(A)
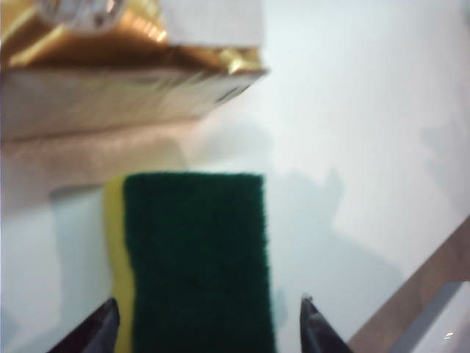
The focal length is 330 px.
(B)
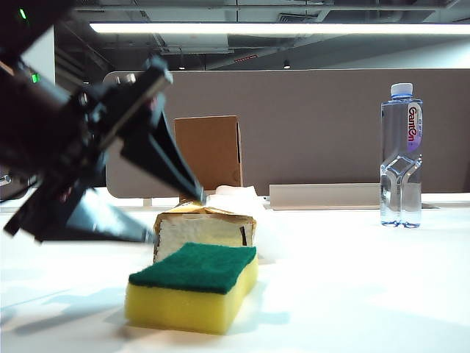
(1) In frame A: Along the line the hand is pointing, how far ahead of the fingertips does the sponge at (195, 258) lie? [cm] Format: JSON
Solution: {"value_cm": 4.0}
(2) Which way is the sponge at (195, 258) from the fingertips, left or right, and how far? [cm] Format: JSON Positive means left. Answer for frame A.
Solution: {"left_cm": 1.0}
